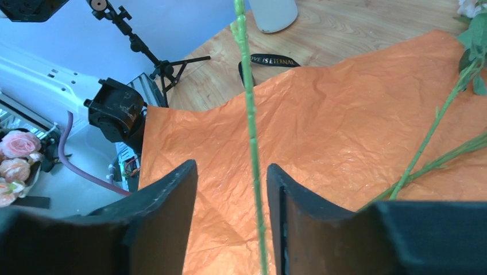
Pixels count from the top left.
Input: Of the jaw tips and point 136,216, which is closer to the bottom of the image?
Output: point 136,216
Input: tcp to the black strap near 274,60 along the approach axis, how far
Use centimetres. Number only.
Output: 35.7
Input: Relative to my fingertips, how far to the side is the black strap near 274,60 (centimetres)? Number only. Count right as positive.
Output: 7.3
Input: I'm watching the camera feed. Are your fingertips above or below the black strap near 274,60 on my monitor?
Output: below
